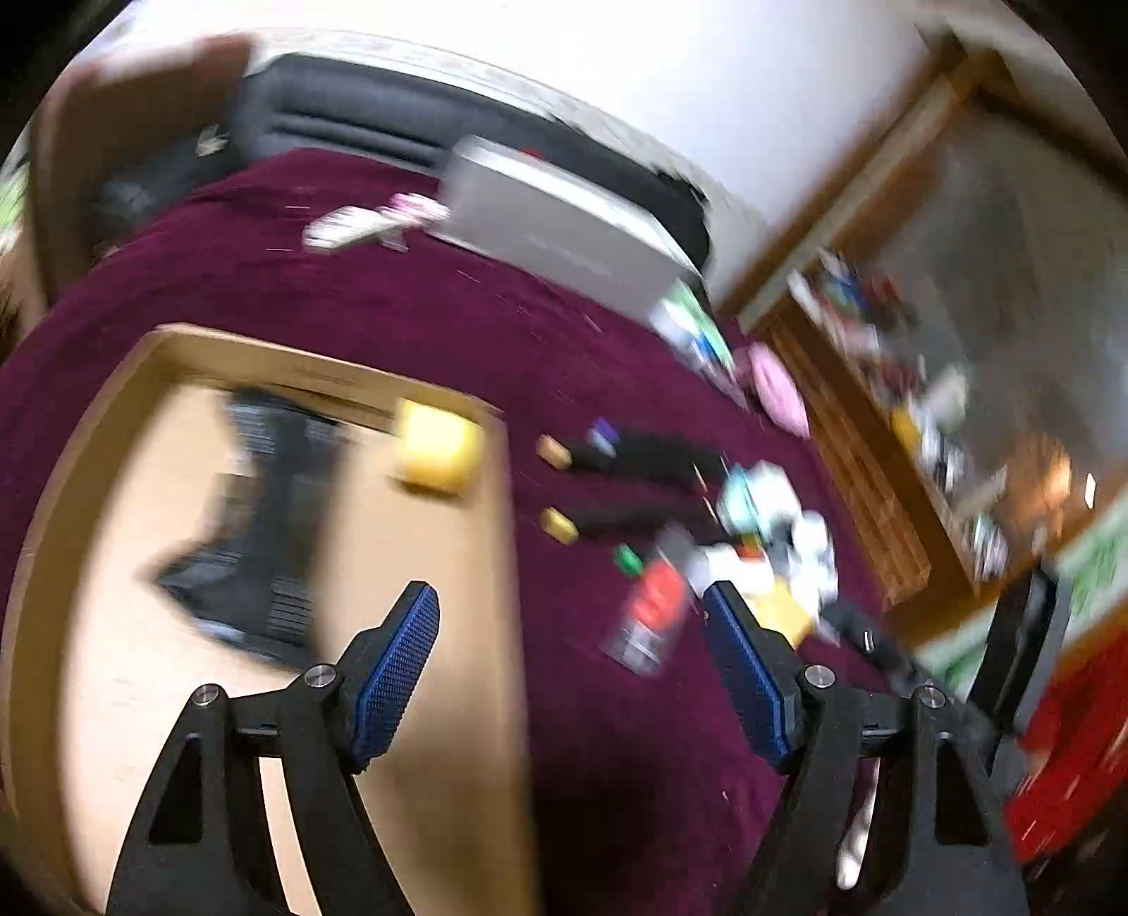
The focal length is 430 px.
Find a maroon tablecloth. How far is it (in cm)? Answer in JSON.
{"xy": [395, 318], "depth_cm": 29.6}
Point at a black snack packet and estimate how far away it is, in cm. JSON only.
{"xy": [268, 522], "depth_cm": 14.2}
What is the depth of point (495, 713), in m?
0.15
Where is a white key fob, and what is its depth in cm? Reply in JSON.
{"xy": [346, 226], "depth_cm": 30.7}
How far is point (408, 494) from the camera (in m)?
0.22
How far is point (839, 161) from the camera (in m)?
1.05
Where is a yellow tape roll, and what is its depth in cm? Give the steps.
Pixel: (438, 448)
Endpoints: (428, 493), (444, 409)
Span in the image = sqrt((444 - 428)**2 + (493 - 409)**2) = 86 px
True span ~ 4.3 cm
Depth = focal length * true span / span in the image = 430 * 4.3 / 86 = 21.5 cm
